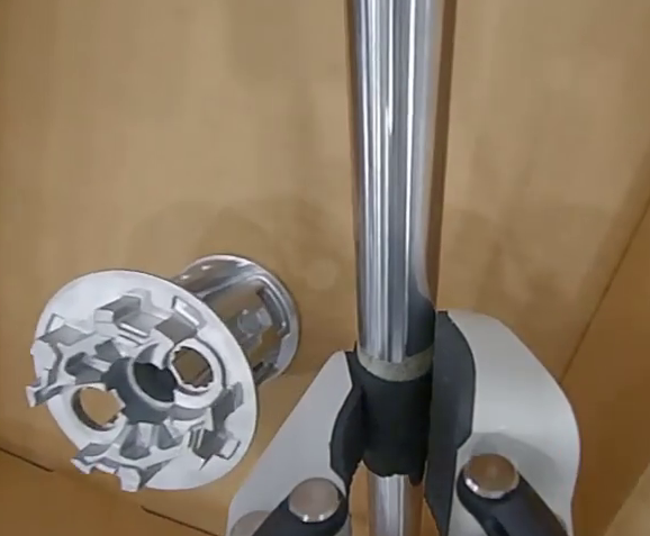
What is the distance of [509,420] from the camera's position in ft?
0.292

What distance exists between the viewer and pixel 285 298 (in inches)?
7.11

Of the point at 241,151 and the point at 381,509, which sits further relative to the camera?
the point at 241,151

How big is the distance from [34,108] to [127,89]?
1.27 inches

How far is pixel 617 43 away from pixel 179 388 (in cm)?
14.5

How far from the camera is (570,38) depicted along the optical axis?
0.142 m

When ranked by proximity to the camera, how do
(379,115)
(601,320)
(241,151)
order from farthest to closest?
(241,151)
(601,320)
(379,115)

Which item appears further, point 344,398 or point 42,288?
point 42,288

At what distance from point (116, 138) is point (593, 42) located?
148 mm

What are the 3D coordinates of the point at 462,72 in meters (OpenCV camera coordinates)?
(0.038, -0.054, 0.154)

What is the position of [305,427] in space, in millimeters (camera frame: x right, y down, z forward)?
(-4, 30, 102)

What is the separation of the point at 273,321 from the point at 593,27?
123 mm

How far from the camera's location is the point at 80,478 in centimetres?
22.6

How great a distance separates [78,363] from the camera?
146 mm

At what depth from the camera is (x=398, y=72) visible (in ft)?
0.279

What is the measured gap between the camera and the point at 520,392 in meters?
0.092

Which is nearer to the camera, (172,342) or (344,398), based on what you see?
(344,398)

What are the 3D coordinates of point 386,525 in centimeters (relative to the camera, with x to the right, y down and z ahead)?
(1.4, 6.4, 13.0)

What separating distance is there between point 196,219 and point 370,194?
109mm

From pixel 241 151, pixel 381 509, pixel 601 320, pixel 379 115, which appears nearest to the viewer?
pixel 379 115

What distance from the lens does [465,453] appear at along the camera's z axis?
0.087 m

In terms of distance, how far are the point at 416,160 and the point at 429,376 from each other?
0.152ft

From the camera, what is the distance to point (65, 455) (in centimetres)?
22.7
